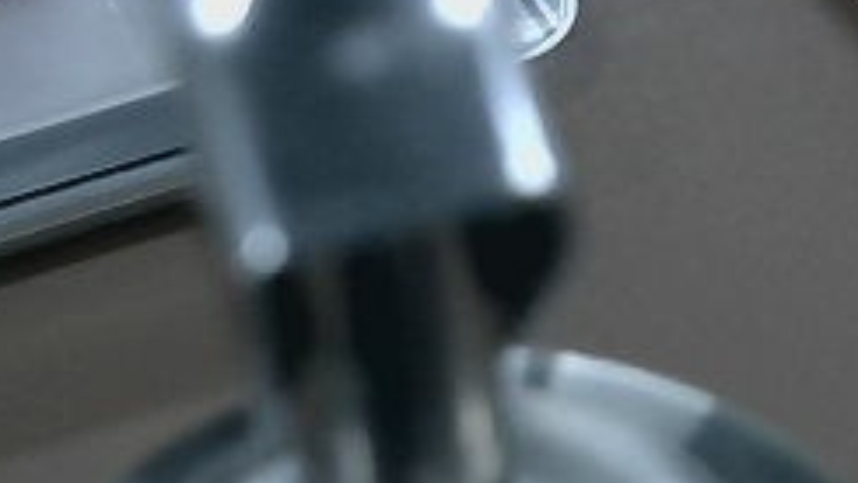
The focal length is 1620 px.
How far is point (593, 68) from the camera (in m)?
0.357
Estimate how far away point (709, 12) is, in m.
0.364
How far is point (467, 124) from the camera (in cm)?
7.7
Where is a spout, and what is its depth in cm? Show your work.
Position in the image: (383, 180)
Opposite edges: (226, 250), (556, 155)
Size in the image = sqrt((556 - 226)^2 + (250 - 155)^2) = 343 px
Physical size: about 1.7 cm
Distance from the camera = focal length * physical size / size in the image = 1620 * 1.7 / 343 = 8.0 cm
